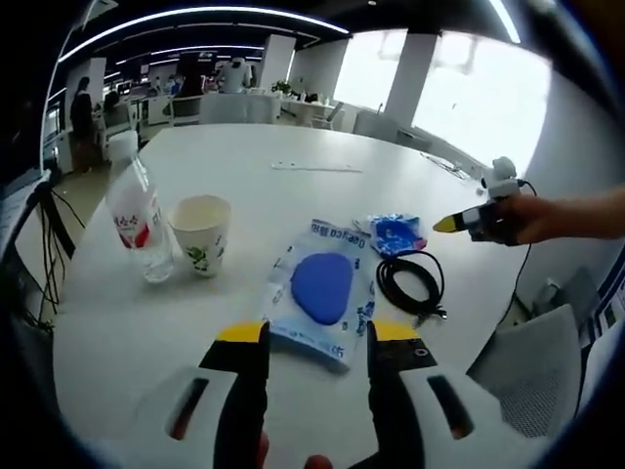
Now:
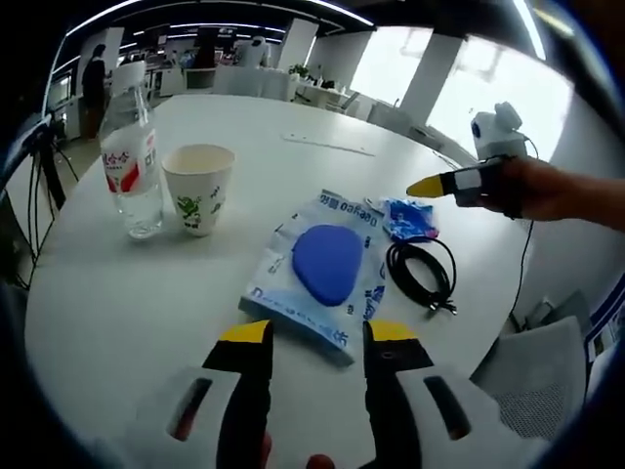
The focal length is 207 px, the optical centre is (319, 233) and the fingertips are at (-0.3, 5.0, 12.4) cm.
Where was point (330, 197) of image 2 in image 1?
[320, 226]
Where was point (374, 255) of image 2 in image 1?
[364, 274]
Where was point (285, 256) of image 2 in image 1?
[285, 286]
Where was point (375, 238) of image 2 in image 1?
[364, 259]
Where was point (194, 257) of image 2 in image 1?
[205, 295]
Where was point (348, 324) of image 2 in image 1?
[343, 339]
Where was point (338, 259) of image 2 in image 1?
[331, 283]
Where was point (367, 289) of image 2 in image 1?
[359, 306]
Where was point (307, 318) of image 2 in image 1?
[307, 337]
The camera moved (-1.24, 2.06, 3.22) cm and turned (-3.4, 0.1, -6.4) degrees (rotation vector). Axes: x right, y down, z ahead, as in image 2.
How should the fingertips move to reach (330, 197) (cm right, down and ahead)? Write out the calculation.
In image 1: (320, 226)
Lens distortion: small
Corrected for the turn = (320, 226) rotated by (3.4, -0.1, 6.4) degrees = (321, 214)
Shift in y = 214 - 197 = 17 px
Pixels from centre = 214 - 233 = -19 px
Depth = (focal length * move down - pixels from centre * move ahead) / shift = (207 * 2.06 - (-19) * 3.22) / 17 = (426.42 - (-61.18)) / 17 = 487.6 / 17 = 28.7 cm
Right of the camera = (x - centre x) * depth / focal length = (330 - 319) * 28.7 / 207 = 1.5 cm
Down from the camera = (y - centre y) * depth / focal length = (197 - 233) * 28.7 / 207 = -5.0 cm
Offset = (right, down, depth) - fingertips = (1.5, -5.0, 28.7) - (-0.3, 5.0, 12.4) = (1.8, -10.0, 16.3) cm
Between the fingers? no
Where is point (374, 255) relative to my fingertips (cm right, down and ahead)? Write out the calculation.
In image 1: (364, 274)
Lens distortion: small
Corrected for the turn = (364, 274) rotated by (3.4, -0.1, 6.4) degrees = (359, 266)
Shift in x = 359 - 374 = -15 px
Pixels from centre = 359 - 319 = 40 px
Depth = (focal length * move right - pixels from centre * move ahead) / shift = (207 * (-1.24) - 40 * 3.22) / (-15) = (-256.68 - 128.8) / (-15) = -385.48 / (-15) = 25.7 cm
Right of the camera: about 7.1 cm
Down from the camera: about 2.8 cm
Offset = (right, down, depth) - fingertips = (7.1, 2.8, 25.7) - (-0.3, 5.0, 12.4) = (7.4, -2.2, 13.3) cm
Between the fingers? no
